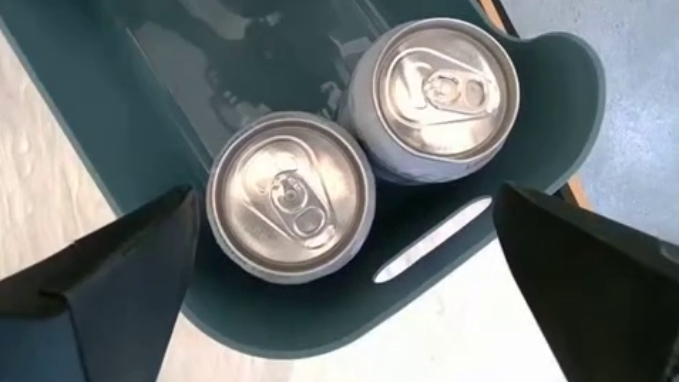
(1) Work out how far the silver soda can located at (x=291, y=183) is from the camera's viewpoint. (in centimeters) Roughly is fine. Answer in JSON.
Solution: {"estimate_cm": 17}
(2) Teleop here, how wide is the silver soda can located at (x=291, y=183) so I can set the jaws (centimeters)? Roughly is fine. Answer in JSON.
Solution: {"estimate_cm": 6}
